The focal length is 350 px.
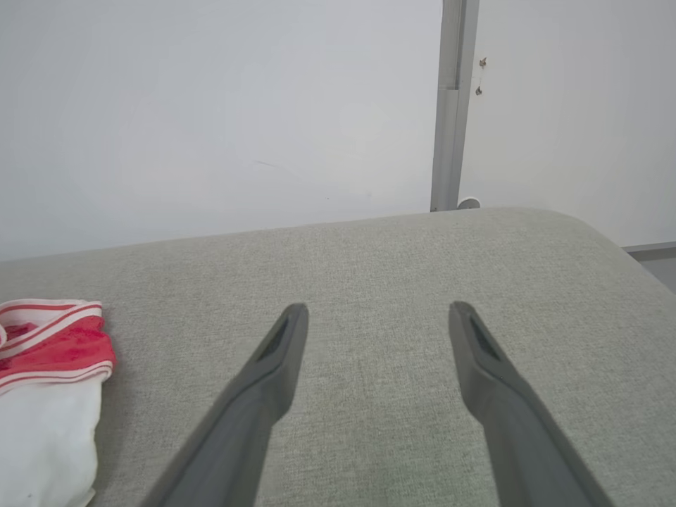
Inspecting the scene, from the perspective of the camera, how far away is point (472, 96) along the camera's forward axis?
19.91 inches

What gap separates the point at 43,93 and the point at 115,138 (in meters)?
0.085

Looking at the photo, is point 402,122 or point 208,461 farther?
point 402,122

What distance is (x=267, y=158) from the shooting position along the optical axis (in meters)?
0.487

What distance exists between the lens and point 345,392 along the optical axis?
8.14 inches

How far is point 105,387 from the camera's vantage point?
228 millimetres

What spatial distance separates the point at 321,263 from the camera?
315 millimetres

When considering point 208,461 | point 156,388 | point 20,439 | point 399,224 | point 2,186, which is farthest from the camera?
point 2,186

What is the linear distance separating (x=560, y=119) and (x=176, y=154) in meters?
0.587

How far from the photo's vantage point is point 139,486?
7.26 inches

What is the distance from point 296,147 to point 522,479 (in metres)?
0.472

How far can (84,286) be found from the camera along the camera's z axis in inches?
12.63

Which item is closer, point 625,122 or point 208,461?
point 208,461

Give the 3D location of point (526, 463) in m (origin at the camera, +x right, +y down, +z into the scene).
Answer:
(0.033, 0.037, 0.058)

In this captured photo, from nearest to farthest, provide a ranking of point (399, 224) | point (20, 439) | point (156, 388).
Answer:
point (20, 439)
point (156, 388)
point (399, 224)

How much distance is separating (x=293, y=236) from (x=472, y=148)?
1.181ft

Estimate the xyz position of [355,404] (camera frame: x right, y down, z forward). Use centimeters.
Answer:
(1.1, 8.7, 20.0)

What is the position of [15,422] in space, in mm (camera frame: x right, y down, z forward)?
(-166, 87, 185)

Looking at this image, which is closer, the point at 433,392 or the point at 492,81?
the point at 433,392

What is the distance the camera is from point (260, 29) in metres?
0.405

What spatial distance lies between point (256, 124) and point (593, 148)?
569mm

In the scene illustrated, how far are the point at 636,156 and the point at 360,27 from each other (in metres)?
0.564

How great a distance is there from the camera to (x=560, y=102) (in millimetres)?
521
